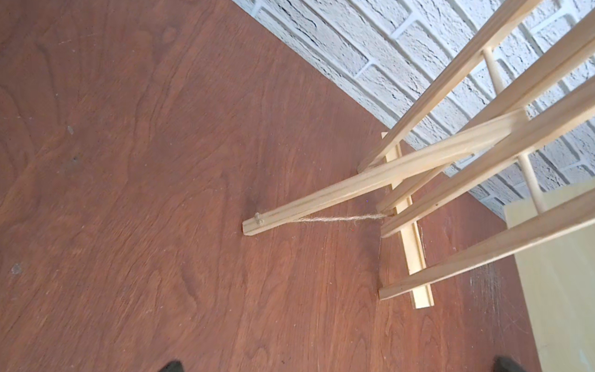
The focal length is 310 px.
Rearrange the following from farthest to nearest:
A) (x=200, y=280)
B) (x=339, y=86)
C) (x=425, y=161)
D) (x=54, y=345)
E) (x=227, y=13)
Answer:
(x=339, y=86), (x=227, y=13), (x=200, y=280), (x=54, y=345), (x=425, y=161)

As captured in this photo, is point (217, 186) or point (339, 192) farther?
point (217, 186)

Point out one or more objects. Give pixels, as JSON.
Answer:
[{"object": "easel", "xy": [480, 132]}]

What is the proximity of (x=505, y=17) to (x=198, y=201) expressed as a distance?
32.4 centimetres

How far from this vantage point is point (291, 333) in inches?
13.46

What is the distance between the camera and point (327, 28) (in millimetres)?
466

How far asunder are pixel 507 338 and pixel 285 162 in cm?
53.7

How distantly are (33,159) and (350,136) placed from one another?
1.218 ft

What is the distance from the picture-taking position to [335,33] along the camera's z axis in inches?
18.44

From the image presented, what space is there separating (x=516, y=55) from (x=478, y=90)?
7.1 cm

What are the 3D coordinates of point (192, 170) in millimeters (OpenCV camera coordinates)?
(-108, -15, 350)

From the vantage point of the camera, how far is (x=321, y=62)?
1.677ft

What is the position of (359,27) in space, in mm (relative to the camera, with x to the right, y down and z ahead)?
(94, -219, 453)

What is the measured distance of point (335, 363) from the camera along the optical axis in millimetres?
356

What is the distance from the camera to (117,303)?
11.03 inches

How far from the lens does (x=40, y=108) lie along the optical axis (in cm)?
30.3

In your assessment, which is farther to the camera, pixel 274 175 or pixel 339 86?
pixel 339 86

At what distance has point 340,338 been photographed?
37.0cm
